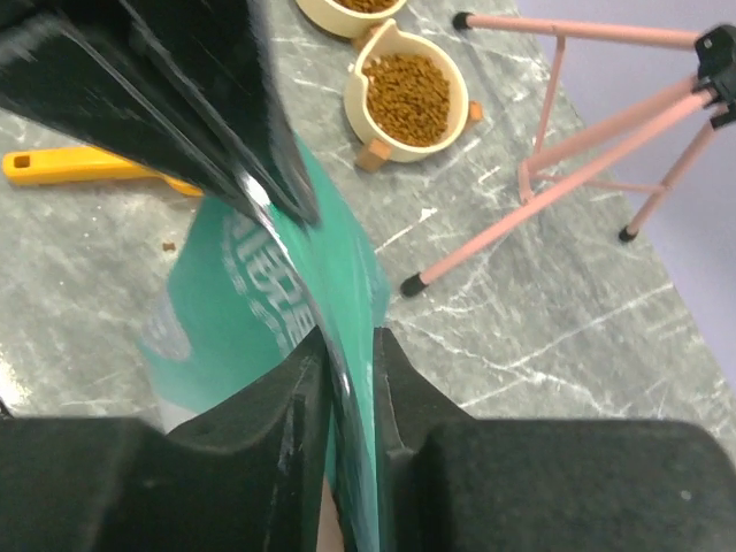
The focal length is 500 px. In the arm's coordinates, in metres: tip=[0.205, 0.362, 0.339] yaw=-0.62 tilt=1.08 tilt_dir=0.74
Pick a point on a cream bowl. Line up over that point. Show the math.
Cream bowl: at (407, 97)
Spot straight below the gripper: (235, 353)
Gap right in the picture ≈ 0.155 m
Gap up in the picture ≈ 0.259 m
Picture right, in the arm's axes = (cos(yaw), sin(yaw)) = (cos(-0.62), sin(-0.62)) = (0.814, -0.581)
Picture up, in the arm's axes = (-sin(yaw), cos(yaw)) = (0.581, 0.814)
Move = gap right × picture right + gap up × picture up = 0.155 × (0.814, -0.581) + 0.259 × (0.581, 0.814) = (0.277, 0.121) m
New position = tip + move = (0.205, 0.362) + (0.277, 0.121) = (0.482, 0.483) m
Length of the move = √(0.277² + 0.121²) = 0.302 m
Lined up before the move (within 0.02 m)? 0.302 ≥ 0.02, so no
